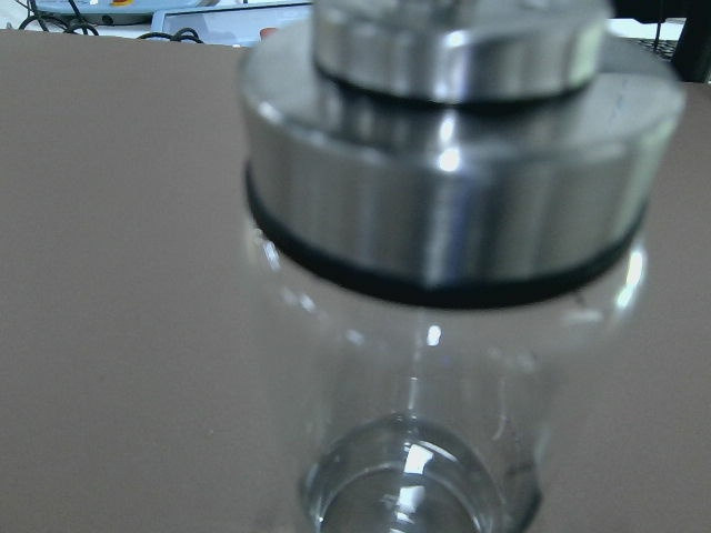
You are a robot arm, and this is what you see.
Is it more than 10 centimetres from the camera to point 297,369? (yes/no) yes
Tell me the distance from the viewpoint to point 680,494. 18.8 centimetres
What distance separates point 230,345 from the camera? 23.8 centimetres
